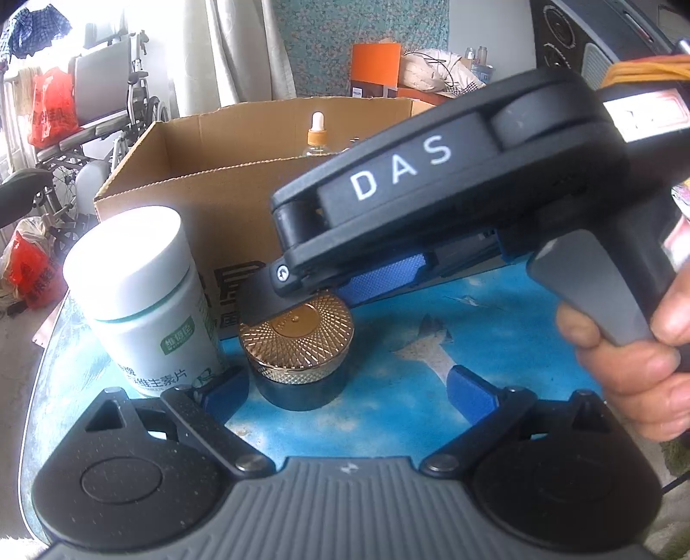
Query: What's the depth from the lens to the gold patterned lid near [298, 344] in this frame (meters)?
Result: 0.151 meters
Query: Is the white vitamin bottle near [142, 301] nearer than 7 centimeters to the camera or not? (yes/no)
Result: no
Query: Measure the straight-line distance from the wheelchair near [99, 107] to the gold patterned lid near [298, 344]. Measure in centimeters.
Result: 176.3 centimeters
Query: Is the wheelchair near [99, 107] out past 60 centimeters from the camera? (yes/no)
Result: yes
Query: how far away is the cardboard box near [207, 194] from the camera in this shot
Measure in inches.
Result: 5.4 inches
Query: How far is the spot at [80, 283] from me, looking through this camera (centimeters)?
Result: 8.4 centimeters
